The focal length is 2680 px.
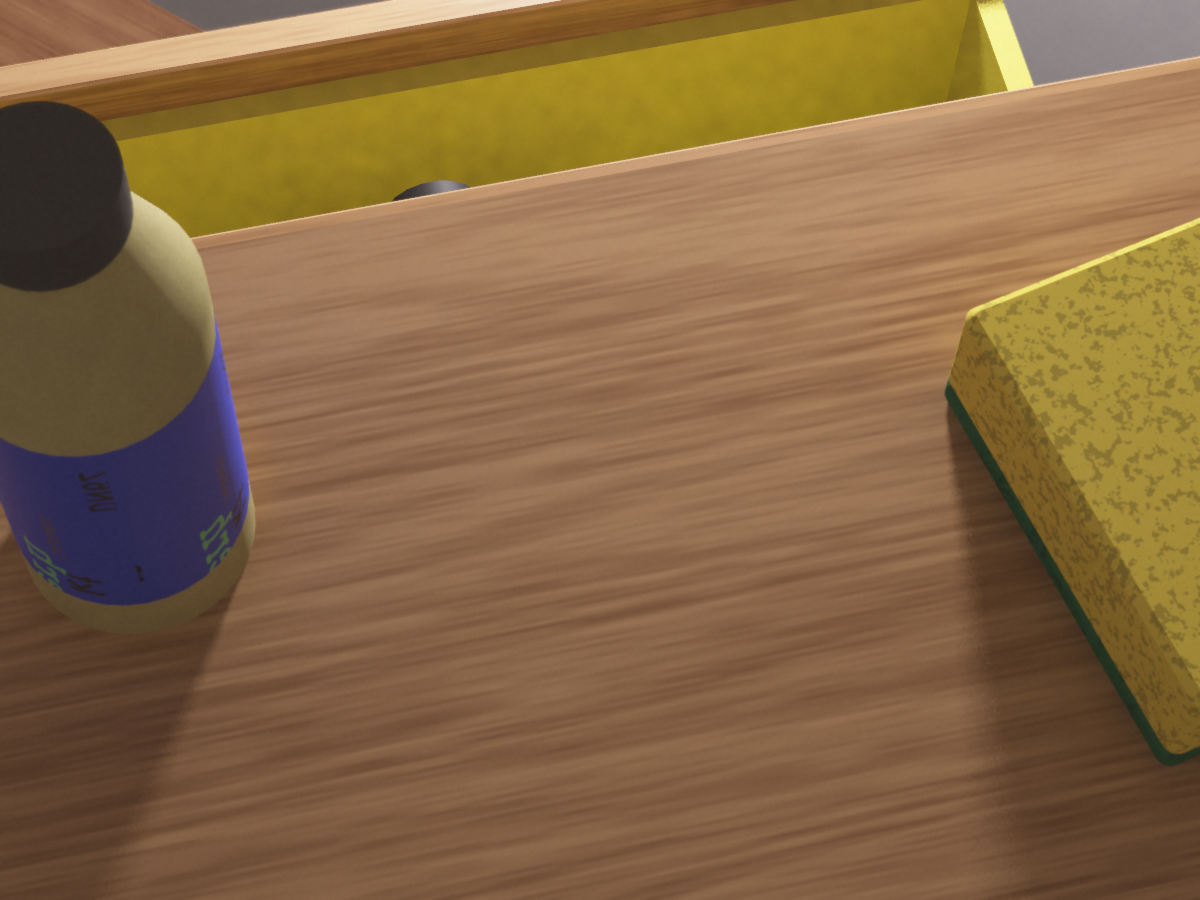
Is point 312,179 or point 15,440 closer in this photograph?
point 15,440

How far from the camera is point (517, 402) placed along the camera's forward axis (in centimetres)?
58.7

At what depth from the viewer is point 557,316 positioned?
59.7 cm

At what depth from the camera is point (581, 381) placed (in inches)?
23.22

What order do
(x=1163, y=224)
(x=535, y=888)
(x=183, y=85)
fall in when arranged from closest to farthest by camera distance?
(x=535, y=888)
(x=1163, y=224)
(x=183, y=85)

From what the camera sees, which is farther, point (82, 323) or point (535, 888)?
point (535, 888)

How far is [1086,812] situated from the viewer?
0.547 metres

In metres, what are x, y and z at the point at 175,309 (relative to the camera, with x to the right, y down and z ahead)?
(-0.075, -0.025, 0.477)

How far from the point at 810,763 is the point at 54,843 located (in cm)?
15.4

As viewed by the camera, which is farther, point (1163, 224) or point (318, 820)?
point (1163, 224)

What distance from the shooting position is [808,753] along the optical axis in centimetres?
55.1

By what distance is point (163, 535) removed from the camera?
524mm

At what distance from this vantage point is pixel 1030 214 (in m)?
0.612

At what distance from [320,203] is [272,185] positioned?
2.1 centimetres

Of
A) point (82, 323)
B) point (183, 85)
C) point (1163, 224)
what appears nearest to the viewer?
point (82, 323)

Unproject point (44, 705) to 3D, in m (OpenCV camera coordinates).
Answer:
(-0.114, 0.053, 0.552)

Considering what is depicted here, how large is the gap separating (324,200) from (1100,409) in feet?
1.177

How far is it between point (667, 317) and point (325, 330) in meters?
0.076

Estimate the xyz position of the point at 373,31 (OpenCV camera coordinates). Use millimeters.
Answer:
(-67, -123, 790)

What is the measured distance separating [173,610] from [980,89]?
0.379 meters

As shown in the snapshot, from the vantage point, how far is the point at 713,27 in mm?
817

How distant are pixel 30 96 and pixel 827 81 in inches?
9.79

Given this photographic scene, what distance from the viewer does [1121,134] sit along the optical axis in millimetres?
623
